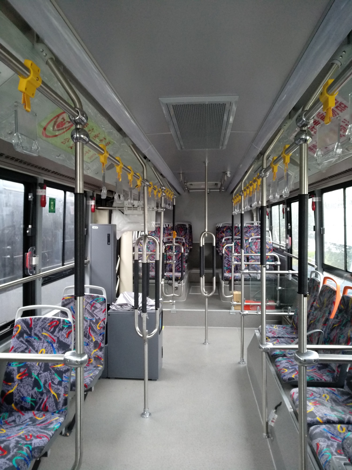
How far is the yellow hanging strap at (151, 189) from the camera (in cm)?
272.0
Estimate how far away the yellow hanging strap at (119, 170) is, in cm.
171.5
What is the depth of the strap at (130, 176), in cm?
199.0
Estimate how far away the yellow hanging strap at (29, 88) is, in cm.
84.5
